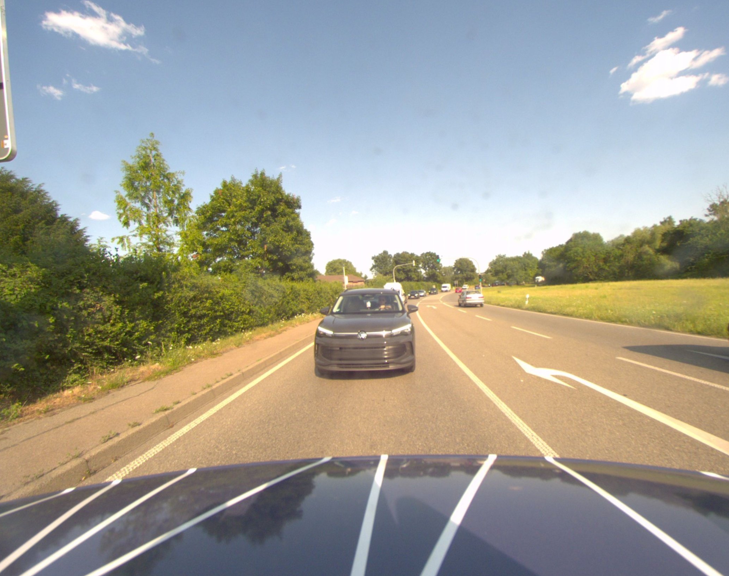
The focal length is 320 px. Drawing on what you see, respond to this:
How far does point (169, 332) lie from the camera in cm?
766

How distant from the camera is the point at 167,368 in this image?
668cm

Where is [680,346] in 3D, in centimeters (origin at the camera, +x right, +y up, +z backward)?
(802, -148, -755)

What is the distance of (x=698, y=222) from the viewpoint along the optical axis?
195ft

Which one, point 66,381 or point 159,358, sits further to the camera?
point 159,358

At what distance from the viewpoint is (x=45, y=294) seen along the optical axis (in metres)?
5.55

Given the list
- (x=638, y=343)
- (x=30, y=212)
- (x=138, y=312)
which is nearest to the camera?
(x=138, y=312)

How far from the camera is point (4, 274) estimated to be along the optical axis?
18.5 feet

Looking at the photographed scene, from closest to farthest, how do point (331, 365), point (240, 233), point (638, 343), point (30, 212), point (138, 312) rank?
point (331, 365) → point (138, 312) → point (638, 343) → point (30, 212) → point (240, 233)

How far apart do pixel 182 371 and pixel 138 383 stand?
0.84 m

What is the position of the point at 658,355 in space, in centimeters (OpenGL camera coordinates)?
(652, -150, -661)

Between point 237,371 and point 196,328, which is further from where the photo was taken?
point 196,328

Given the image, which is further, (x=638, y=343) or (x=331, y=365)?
(x=638, y=343)

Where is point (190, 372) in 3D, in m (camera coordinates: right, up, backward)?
(-3.54, -1.75, -6.79)

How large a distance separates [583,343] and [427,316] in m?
10.8

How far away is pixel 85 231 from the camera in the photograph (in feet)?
48.9

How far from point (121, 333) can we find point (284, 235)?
1629cm

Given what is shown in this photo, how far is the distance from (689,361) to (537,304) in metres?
15.8

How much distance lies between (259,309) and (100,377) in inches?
310

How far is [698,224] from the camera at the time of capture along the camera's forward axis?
2352 inches

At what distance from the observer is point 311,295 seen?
68.4 ft

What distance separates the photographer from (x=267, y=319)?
46.8ft

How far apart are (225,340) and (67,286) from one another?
16.7ft
